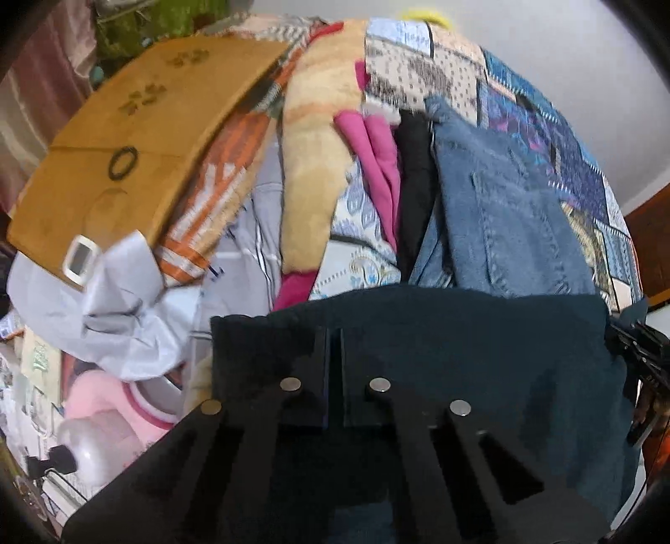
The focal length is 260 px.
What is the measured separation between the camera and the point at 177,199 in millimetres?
215

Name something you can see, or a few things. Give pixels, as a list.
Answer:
- clutter (105,419)
- dark pants (461,335)

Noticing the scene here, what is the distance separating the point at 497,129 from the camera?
34.6cm

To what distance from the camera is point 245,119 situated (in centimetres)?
29.6

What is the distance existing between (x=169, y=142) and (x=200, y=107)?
2.72 inches

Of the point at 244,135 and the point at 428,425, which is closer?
the point at 428,425

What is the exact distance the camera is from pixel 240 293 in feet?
0.68

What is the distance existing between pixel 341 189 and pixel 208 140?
6.63 inches

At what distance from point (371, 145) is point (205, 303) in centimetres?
21.3

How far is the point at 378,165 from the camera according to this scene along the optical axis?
0.22 metres

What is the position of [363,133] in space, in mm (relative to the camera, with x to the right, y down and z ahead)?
(27, -131, 222)

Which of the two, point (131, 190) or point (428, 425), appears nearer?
point (428, 425)

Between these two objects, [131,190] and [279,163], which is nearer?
[131,190]

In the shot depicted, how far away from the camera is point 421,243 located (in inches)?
7.77

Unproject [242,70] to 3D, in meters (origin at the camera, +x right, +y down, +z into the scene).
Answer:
(-0.142, -0.301, 0.283)

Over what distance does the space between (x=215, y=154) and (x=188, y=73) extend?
0.19 meters

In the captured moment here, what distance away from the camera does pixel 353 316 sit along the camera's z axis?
0.13 m

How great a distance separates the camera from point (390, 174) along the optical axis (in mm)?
221
